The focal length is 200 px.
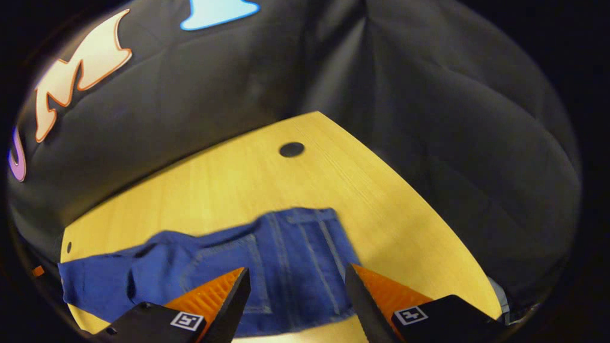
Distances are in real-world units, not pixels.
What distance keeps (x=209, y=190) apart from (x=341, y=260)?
274 millimetres

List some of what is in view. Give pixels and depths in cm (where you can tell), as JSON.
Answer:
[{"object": "pocket", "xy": [223, 263]}, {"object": "jeans", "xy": [271, 269], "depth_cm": 20.4}]

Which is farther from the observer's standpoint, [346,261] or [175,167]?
[175,167]

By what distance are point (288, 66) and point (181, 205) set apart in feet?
1.244

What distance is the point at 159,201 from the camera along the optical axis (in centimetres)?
32.1

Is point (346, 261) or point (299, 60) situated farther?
point (299, 60)

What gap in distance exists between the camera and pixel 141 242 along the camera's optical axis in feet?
0.801

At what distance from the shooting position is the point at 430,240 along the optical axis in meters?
0.222

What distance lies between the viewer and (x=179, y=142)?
33.6cm

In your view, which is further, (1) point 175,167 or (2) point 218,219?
(1) point 175,167

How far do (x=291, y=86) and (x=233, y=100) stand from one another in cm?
12.9

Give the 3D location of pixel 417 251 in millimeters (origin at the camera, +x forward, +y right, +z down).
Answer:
(213, 160, 121)

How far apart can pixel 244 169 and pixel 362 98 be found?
1.261 ft

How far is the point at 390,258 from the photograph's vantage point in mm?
212

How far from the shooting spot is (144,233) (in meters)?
0.260

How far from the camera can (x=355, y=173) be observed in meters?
0.340

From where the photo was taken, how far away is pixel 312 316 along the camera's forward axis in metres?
0.153

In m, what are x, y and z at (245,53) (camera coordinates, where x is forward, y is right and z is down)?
(0.274, -0.103, -0.246)
